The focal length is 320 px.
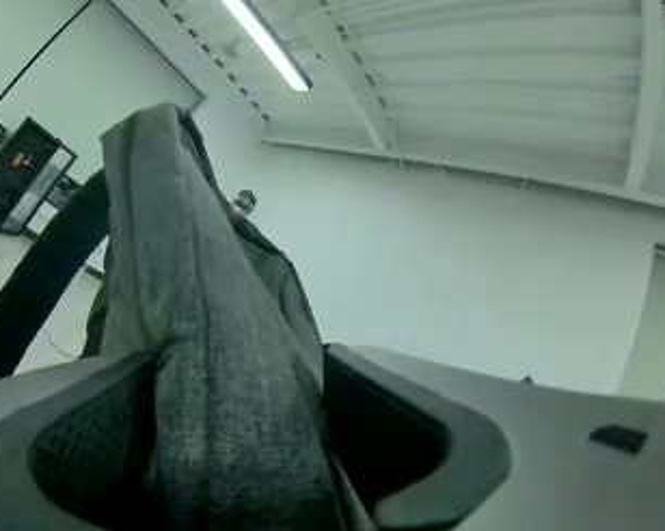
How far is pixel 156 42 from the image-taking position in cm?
232.6

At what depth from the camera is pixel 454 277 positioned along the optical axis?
222.3 cm

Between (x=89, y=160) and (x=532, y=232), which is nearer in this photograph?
(x=532, y=232)

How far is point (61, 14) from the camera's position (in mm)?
1679

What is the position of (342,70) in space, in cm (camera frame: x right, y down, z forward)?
(11.9, -128.0, 194.5)

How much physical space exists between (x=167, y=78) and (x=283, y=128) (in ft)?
4.672

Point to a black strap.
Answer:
(18,294)

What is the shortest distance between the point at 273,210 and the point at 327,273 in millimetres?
949

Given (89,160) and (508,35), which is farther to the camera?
(89,160)

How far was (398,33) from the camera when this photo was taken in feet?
5.469

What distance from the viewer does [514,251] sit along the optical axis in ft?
6.903

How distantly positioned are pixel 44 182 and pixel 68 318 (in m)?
1.268

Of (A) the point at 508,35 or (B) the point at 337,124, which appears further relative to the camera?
(B) the point at 337,124

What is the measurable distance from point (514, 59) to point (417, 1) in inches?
23.53

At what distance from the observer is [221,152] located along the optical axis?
3.302 metres

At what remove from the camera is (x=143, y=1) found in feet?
6.724

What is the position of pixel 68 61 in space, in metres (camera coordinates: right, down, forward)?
(-2.339, -1.823, 1.918)

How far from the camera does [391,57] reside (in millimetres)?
1868
